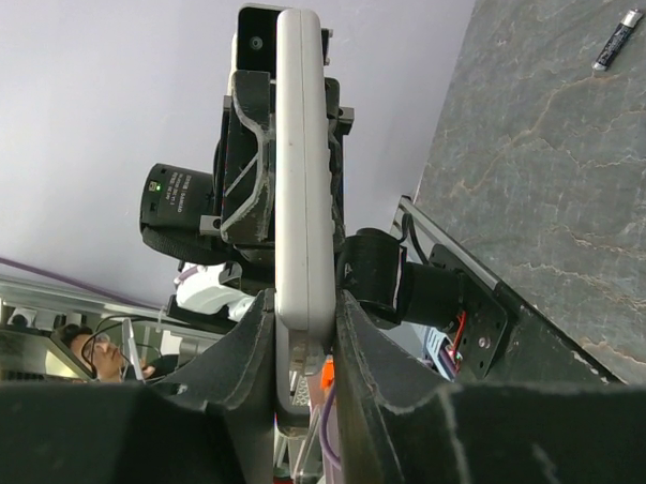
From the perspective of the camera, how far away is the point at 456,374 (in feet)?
1.537

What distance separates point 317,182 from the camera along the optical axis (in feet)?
0.454

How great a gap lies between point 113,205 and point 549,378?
65.3cm

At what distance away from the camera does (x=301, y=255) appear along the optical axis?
127mm

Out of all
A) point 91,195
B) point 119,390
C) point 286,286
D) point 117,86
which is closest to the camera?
point 119,390

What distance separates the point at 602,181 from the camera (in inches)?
13.08

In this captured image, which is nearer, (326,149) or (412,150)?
(326,149)

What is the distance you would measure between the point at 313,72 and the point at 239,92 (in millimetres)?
107

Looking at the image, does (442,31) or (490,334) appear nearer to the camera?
(490,334)

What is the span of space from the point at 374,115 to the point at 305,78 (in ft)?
1.937

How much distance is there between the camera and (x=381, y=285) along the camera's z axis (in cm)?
43.3

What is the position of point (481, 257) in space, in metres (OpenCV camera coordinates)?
(0.163, 0.016, 0.478)

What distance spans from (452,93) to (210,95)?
352mm

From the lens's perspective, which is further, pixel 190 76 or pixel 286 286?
pixel 190 76

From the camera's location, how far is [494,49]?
0.548m

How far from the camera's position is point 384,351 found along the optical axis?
0.092 metres

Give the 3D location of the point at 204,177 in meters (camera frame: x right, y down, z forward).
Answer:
(-0.086, -0.047, 0.335)

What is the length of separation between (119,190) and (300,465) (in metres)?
0.578

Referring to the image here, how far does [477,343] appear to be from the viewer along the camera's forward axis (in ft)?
1.421

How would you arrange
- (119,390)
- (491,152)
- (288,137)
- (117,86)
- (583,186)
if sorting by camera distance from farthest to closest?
(117,86)
(491,152)
(583,186)
(288,137)
(119,390)

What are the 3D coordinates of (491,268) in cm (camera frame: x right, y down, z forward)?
(16.4, 2.6, 45.6)

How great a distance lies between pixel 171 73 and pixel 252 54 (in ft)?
1.458

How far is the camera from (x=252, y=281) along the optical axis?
37.9cm
